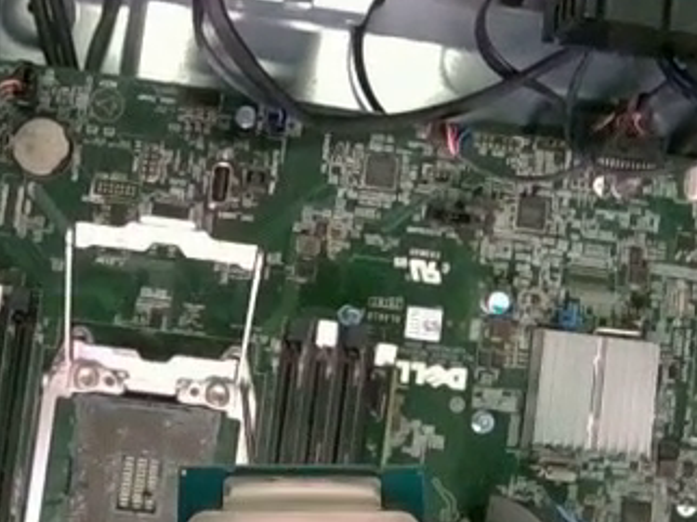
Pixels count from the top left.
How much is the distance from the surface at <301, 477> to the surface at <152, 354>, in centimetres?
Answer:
My estimate is 15.5 cm.
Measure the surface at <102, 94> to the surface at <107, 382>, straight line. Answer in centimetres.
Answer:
Straight line: 10.3 cm.
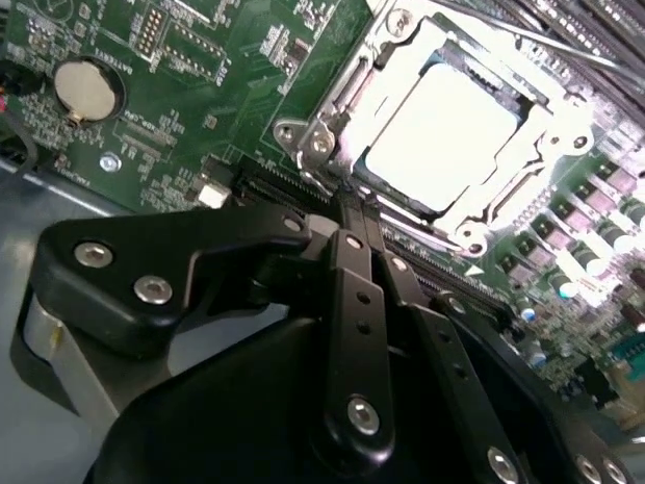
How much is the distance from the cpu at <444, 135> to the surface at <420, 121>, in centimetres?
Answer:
My estimate is 1.0 cm.
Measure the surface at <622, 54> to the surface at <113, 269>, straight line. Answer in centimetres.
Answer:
Straight line: 16.4 cm.
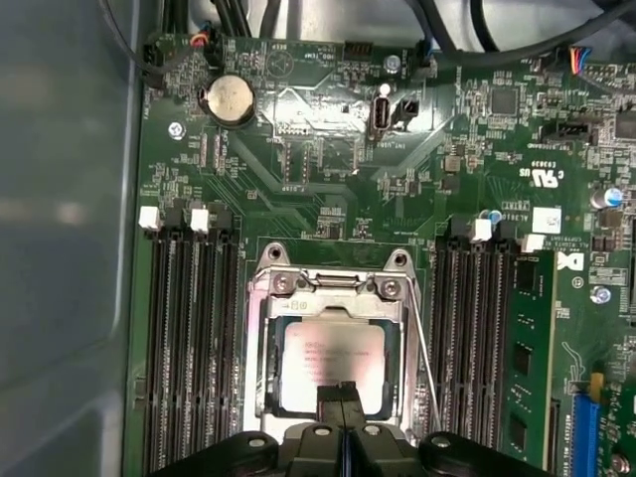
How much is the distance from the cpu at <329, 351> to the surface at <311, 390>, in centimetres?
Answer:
My estimate is 1.8 cm.
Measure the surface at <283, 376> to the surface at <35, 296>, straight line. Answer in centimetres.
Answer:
Straight line: 9.6 cm.
